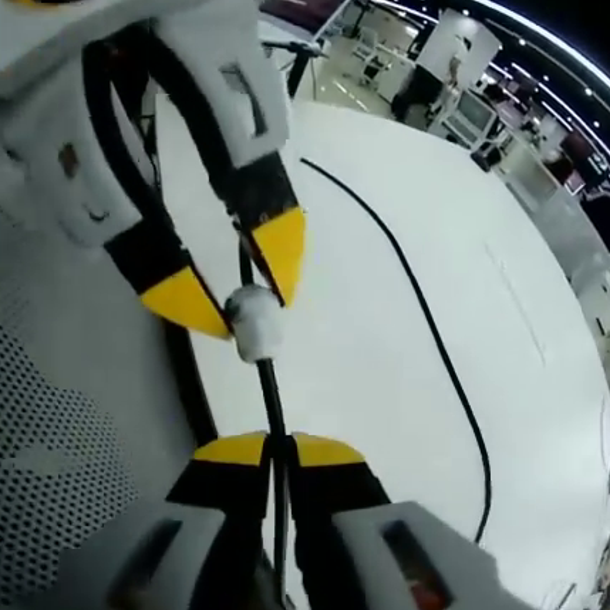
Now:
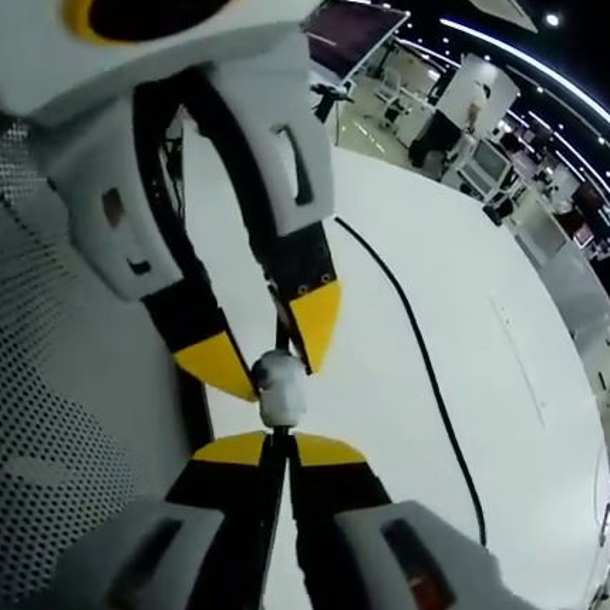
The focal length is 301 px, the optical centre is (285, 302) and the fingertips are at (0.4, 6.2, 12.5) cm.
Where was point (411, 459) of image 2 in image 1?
[412, 402]
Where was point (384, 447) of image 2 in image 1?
[383, 391]
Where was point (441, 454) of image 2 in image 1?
[443, 394]
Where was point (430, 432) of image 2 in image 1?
[430, 374]
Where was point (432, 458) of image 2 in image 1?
[435, 397]
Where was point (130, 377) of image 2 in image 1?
[121, 355]
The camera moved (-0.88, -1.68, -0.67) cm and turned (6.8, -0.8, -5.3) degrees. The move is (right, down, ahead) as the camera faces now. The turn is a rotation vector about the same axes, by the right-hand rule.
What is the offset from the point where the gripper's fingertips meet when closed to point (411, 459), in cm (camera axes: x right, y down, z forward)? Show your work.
In image 1: (412, 402)
Lens distortion: too large to triangulate
Depth by eye ≈ 26.9 cm
Right of the camera ≈ 13.5 cm
Down from the camera ≈ 16.8 cm
From the fingertips = (right, down, depth) − fingertips = (13.5, 16.8, 26.9) − (0.4, 6.2, 12.5) = (13.1, 10.6, 14.4) cm
Between the fingers? no
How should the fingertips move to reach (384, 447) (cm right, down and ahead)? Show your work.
In image 1: (383, 391)
Lens distortion: too large to triangulate
Depth by eye ≈ 27.0 cm
Right of the camera ≈ 10.1 cm
Down from the camera ≈ 14.8 cm
From the fingertips = (right, down, depth) − fingertips = (10.1, 14.8, 27.0) − (0.4, 6.2, 12.5) = (9.7, 8.6, 14.5) cm
Between the fingers? no
